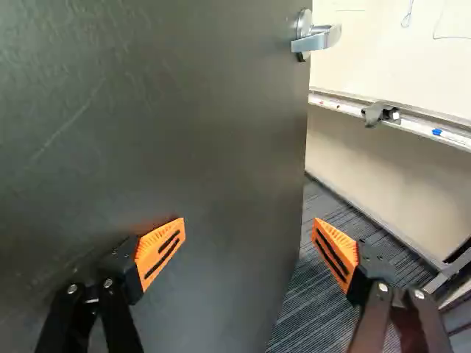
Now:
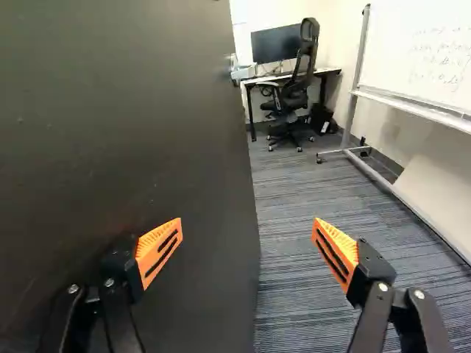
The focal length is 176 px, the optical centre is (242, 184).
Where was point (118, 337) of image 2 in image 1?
on the gripper
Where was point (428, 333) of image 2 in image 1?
on the gripper
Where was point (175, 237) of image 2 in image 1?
on the gripper
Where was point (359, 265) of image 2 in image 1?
on the gripper
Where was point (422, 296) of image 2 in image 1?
on the gripper
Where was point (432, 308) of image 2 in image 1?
on the gripper
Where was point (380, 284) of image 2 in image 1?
on the gripper
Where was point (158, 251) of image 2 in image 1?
on the gripper
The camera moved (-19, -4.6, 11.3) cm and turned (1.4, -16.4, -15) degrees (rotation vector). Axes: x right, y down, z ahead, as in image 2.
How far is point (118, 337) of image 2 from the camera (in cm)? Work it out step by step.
Same point in image 1: it moves with the camera, so can't triangulate
Depth ≈ 8.0 cm
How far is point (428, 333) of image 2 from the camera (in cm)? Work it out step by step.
Same point in image 1: it moves with the camera, so can't triangulate
Depth ≈ 7.9 cm
